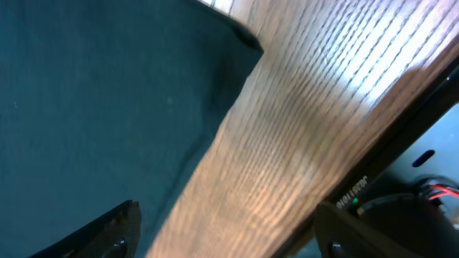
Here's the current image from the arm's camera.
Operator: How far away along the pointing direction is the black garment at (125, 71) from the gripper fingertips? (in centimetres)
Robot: about 9.5 cm
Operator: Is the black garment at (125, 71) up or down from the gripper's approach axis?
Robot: up
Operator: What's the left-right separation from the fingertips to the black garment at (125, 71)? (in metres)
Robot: left 0.074 m
